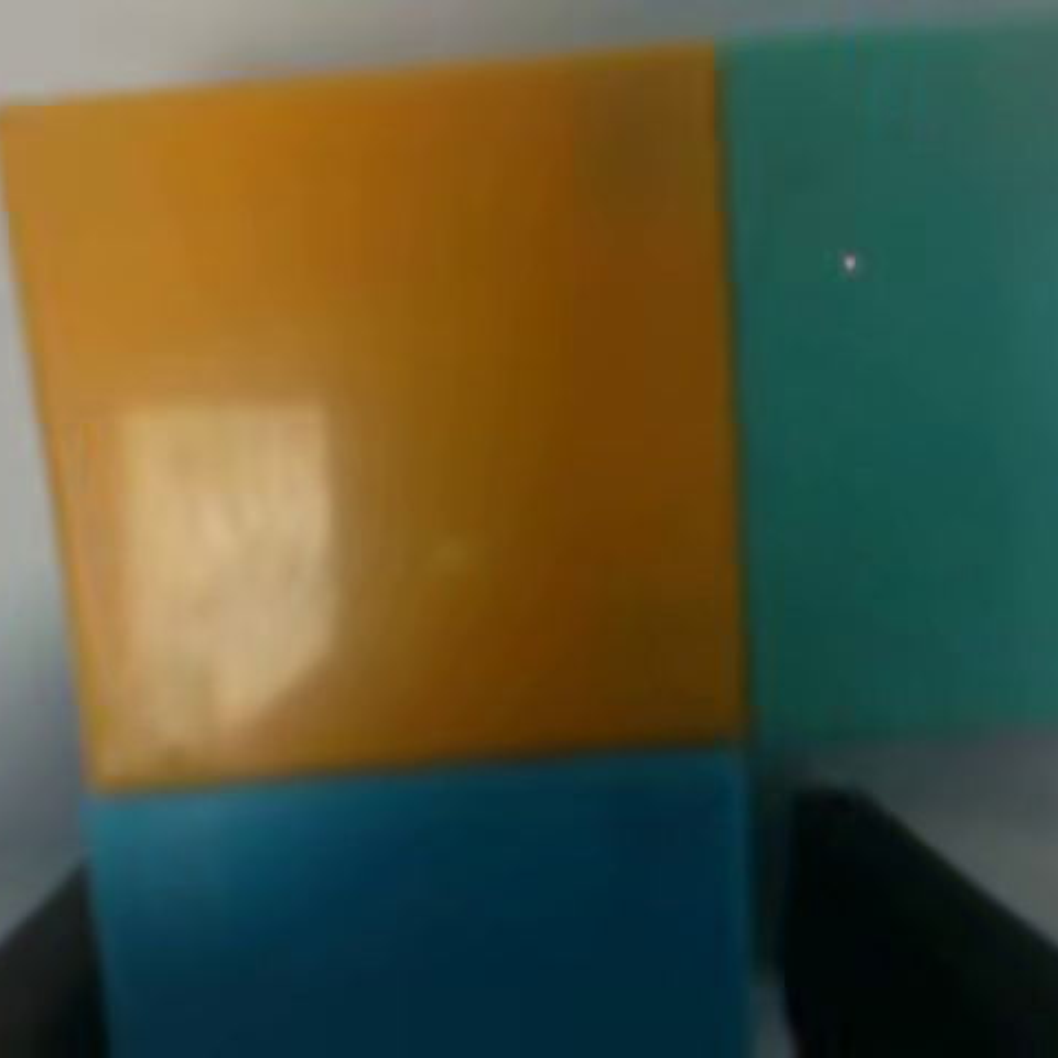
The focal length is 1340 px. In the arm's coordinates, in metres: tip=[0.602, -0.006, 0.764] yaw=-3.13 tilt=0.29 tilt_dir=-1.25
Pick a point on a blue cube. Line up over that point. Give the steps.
Blue cube: pixel (422, 904)
Spot straight below the gripper: (464, 865)
Error right in the image ≈ -0.002 m
Error up in the image ≈ 0.007 m (measured parallel to the ground, though from here the point appears below the landing spot)
Image right, in the arm's axes = (cos(yaw), sin(yaw)) = (cos(-3.13), sin(-3.13)) = (-1.000, -0.012)
Image up, in the arm's axes = (-sin(yaw), cos(yaw)) = (0.012, -1.000)
Move = error right × image right + error up × image up = -0.002 × (-1.000, -0.012) + 0.007 × (0.012, -1.000) = (0.002, -0.007) m
Target = tip + move = (0.602, -0.006) + (0.002, -0.007) = (0.604, -0.013) m
Distance to move = √(0.002² + (-0.007)²) = 0.007 m
Lined up before moving (within 0.02 m)? 0.007 < 0.02, so yes
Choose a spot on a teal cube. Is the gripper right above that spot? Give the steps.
Teal cube: pixel (929, 375)
Spot straight below the gripper: (464, 865)
Error right in the image ≈ 0.032 m
Error up in the image ≈ 0.044 m
Image right, in the arm's axes = (cos(yaw), sin(yaw)) = (cos(-3.13), sin(-3.13)) = (-1.000, -0.012)
Image up, in the arm's axes = (-sin(yaw), cos(yaw)) = (0.012, -1.000)
Move = error right × image right + error up × image up = 0.032 × (-1.000, -0.012) + 0.044 × (0.012, -1.000) = (-0.031, -0.044) m
Target = tip + move = (0.602, -0.006) + (-0.031, -0.044) = (0.571, -0.050) m
Distance to move = √((-0.031)² + (-0.044)²) = 0.054 m
Lined up (within 0.02 m)? 0.054 ≥ 0.02, so no
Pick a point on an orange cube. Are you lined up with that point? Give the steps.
Orange cube: pixel (389, 395)
Spot straight below the gripper: (464, 865)
Error right in the image ≈ -0.004 m
Error up in the image ≈ 0.043 m
Image right, in the arm's axes = (cos(yaw), sin(yaw)) = (cos(-3.13), sin(-3.13)) = (-1.000, -0.012)
Image up, in the arm's axes = (-sin(yaw), cos(yaw)) = (0.012, -1.000)
Move = error right × image right + error up × image up = -0.004 × (-1.000, -0.012) + 0.043 × (0.012, -1.000) = (0.005, -0.043) m
Target = tip + move = (0.602, -0.006) + (0.005, -0.043) = (0.607, -0.049) m
Distance to move = √(0.005² + (-0.043)²) = 0.043 m
Lined up (within 0.02 m)? 0.043 ≥ 0.02, so no
